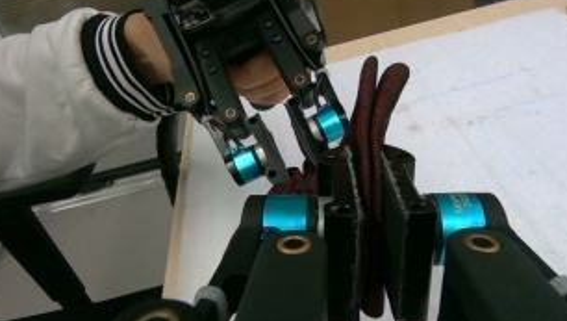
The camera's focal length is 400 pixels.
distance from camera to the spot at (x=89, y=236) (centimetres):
153.1
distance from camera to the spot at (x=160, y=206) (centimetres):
155.6
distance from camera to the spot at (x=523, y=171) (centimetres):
32.6
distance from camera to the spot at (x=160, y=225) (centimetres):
148.0
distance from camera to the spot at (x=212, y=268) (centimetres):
33.8
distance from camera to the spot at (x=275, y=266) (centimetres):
6.4
